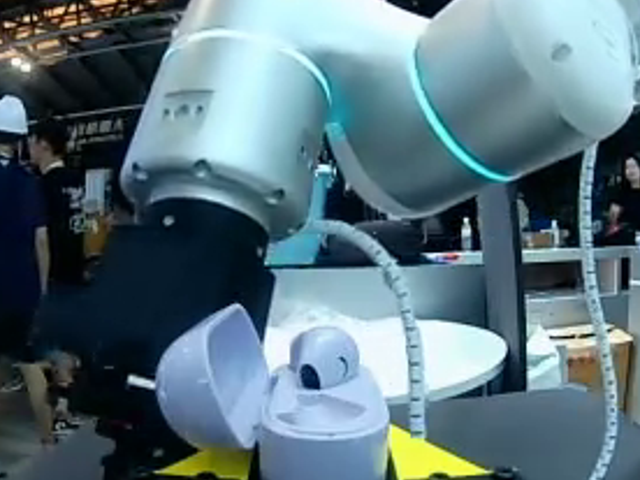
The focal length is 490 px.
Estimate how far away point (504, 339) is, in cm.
107.6
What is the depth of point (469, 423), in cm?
54.4
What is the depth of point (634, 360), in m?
2.039
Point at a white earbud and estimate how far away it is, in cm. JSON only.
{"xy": [323, 351], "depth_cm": 10.1}
